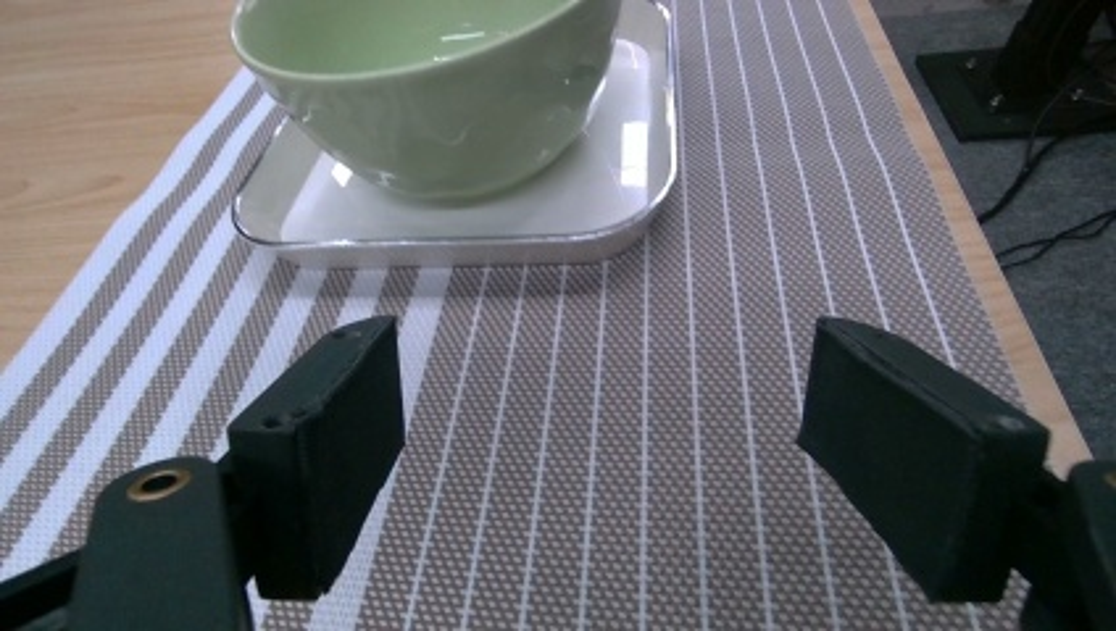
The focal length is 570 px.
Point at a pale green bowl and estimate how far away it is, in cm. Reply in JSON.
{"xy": [435, 88], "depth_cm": 14.5}
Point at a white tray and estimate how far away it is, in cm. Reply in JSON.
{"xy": [311, 214], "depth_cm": 21.6}
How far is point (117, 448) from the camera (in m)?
0.166
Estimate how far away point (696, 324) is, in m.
0.162
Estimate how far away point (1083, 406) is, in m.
0.787
